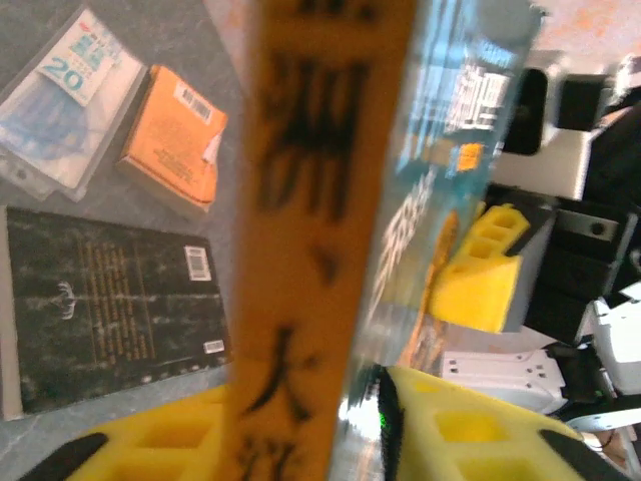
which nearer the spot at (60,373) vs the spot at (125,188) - The spot at (60,373).
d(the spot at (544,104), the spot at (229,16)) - 70 centimetres.
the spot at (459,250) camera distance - 16 centimetres.
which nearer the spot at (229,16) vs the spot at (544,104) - The spot at (544,104).
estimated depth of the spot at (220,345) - 41 centimetres.
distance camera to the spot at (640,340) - 33 centimetres.
